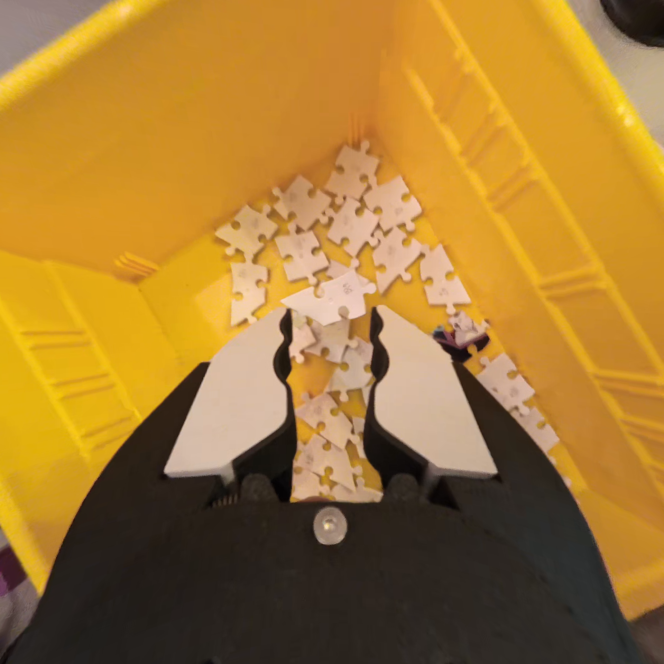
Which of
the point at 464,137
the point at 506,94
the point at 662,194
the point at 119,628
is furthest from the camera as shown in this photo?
the point at 464,137

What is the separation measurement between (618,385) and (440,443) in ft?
0.35

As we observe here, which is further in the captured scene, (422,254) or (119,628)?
(422,254)

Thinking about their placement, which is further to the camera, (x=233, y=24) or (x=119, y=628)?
(x=233, y=24)

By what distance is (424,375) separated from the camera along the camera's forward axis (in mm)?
87

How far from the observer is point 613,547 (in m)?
0.14

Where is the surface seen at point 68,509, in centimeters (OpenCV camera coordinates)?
(-9.0, 6.1, 9.5)

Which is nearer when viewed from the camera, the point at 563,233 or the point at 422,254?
the point at 563,233

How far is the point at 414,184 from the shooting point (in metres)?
0.17

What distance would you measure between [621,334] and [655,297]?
2.0cm

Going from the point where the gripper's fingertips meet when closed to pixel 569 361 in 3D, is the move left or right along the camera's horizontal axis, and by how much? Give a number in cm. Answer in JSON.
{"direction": "right", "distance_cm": 11.4}

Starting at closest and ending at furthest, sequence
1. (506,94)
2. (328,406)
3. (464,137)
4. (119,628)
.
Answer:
(119,628) → (506,94) → (464,137) → (328,406)

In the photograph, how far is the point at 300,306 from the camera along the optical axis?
0.474ft

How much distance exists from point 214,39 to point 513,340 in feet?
0.63

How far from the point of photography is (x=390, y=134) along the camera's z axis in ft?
0.53

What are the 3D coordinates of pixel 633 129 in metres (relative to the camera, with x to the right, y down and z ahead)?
(0.081, -0.055, 0.075)

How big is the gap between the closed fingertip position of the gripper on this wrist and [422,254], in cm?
7.7

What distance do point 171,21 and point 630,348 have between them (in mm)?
192

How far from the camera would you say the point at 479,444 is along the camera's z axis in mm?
67

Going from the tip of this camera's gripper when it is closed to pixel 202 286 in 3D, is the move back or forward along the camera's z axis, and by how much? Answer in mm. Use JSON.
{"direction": "forward", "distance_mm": 38}

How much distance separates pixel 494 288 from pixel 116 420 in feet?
0.65

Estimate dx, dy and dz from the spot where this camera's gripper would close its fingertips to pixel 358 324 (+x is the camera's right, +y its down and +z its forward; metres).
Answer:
(0.016, 0.006, 0.034)

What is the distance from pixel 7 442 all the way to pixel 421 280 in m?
0.20

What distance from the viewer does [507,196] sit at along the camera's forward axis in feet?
0.38

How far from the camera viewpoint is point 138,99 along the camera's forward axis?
9.9cm

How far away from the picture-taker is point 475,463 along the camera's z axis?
6.2 centimetres

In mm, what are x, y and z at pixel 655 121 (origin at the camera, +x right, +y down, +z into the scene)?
(201, -131, 173)
